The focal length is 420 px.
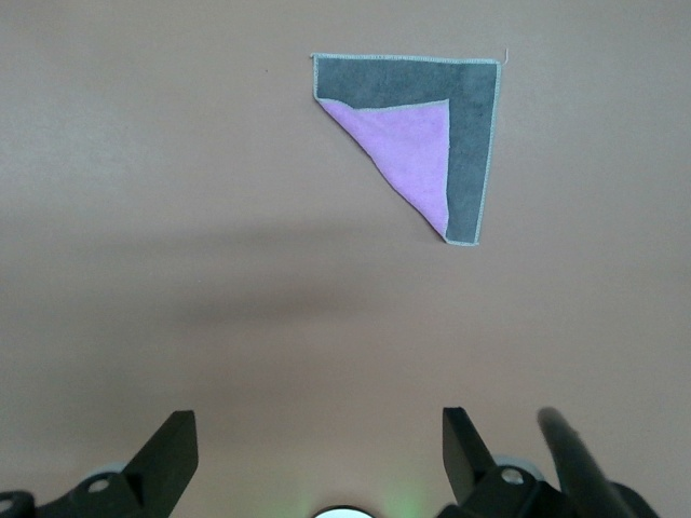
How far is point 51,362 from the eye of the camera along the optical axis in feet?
2.103

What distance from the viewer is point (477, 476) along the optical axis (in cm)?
11.2

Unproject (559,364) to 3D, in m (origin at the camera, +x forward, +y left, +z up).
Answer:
(0.607, -0.309, -0.152)

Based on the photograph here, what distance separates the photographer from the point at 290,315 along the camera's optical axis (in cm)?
60.9

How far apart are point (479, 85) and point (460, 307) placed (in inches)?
11.68

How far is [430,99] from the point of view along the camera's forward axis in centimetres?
53.7

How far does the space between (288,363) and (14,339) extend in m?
0.425

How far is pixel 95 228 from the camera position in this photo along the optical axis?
0.592 metres

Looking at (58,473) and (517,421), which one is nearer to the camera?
(517,421)

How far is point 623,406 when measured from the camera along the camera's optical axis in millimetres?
617

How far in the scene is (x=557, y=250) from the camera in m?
0.571

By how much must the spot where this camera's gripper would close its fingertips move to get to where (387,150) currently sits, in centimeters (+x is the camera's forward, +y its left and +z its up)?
(38.7, -6.2, 20.5)

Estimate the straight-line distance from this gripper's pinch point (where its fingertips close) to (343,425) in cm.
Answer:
52.0

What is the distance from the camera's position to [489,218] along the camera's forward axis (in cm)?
56.6

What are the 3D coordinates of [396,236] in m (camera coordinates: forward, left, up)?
(0.578, -0.067, 0.033)

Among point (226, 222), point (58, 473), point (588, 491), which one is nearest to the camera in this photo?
point (588, 491)

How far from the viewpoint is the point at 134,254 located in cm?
59.8

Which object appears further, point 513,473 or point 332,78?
point 332,78

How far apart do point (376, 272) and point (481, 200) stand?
17.3cm

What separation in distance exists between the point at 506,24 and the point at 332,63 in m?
0.222

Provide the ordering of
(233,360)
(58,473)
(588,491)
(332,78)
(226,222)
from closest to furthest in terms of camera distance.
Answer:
1. (588,491)
2. (332,78)
3. (226,222)
4. (233,360)
5. (58,473)

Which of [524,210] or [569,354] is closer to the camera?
[524,210]

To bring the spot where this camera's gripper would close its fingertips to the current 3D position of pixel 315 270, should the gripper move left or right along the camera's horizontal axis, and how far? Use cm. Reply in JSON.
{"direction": "left", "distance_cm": 3.5}

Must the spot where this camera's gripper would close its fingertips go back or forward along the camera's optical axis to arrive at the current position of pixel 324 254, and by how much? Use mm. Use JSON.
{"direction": "forward", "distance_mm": 423}

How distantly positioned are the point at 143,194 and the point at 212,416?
1.150 feet

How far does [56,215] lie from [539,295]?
2.278 feet

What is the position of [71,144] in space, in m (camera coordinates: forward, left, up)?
(0.568, 0.380, 0.160)
